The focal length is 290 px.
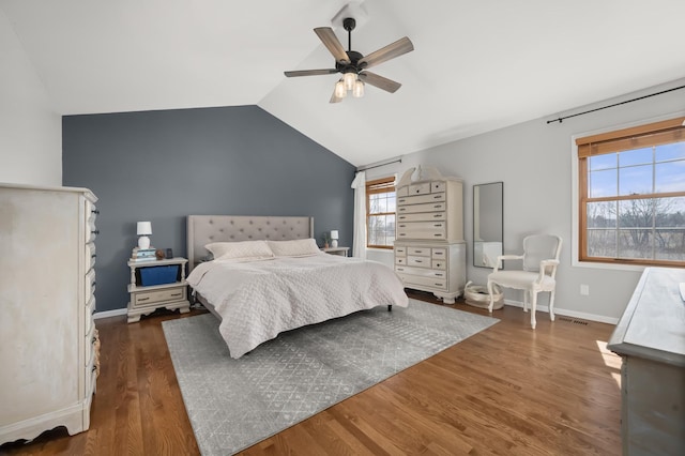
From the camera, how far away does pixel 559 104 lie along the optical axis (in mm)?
3400

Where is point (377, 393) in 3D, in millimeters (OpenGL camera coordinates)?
(231, -1098, -1923)

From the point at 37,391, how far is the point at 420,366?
2.32 metres

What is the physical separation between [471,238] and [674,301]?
3.41 metres

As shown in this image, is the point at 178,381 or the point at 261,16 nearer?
the point at 178,381

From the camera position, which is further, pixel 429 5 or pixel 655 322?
pixel 429 5

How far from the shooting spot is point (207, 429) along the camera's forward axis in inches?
61.9

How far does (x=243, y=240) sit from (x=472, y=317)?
3428 millimetres

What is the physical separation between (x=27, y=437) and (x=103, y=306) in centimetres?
255

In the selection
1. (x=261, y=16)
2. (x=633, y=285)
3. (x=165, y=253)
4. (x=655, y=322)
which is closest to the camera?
(x=655, y=322)

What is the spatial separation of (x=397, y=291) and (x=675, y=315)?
2638 mm

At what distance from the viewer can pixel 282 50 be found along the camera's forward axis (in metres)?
3.13

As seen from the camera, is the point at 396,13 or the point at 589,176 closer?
the point at 396,13

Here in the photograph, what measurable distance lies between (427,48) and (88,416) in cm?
397

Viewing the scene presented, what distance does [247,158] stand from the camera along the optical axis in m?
4.73

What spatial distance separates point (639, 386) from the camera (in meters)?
0.60

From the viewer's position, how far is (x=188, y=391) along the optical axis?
1937 mm

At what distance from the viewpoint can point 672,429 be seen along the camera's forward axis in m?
0.55

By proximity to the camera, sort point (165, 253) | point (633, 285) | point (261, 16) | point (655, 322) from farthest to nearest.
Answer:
point (165, 253) → point (633, 285) → point (261, 16) → point (655, 322)

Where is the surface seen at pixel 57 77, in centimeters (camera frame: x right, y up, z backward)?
(-261, 138, -265)

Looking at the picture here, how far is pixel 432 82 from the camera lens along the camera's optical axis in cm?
348

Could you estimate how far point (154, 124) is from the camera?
13.0 feet

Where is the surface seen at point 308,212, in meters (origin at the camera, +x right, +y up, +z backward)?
(-0.64, 0.29, -5.50)
